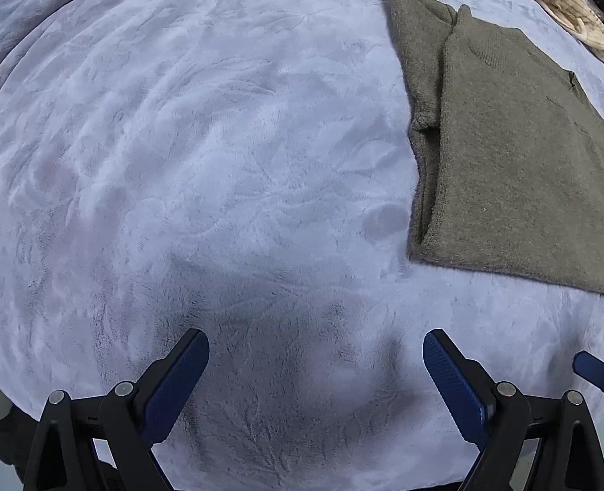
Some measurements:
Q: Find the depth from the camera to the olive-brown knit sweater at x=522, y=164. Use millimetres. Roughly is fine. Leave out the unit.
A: 157
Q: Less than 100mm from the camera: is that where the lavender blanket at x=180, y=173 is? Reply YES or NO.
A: NO
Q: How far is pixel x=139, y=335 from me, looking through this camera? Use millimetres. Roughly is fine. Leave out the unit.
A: 156
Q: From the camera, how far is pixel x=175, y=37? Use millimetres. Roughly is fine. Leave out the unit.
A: 178
